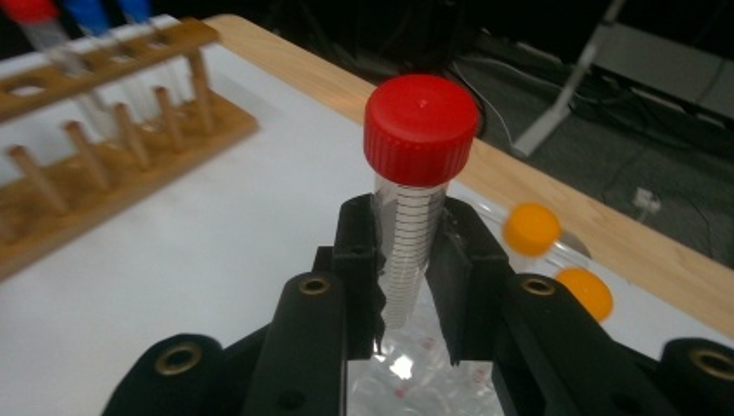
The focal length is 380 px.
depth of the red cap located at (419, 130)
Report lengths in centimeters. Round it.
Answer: I'd say 6 cm.
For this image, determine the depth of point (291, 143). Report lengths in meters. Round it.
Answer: It's roughly 0.35 m from the lens.
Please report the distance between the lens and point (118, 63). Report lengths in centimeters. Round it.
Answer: Maybe 26 cm.
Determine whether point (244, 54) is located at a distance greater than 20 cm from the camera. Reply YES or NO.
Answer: YES
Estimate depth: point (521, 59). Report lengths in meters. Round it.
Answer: Close to 1.85 m.
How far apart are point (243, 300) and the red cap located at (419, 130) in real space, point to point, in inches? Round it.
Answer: roughly 9 in
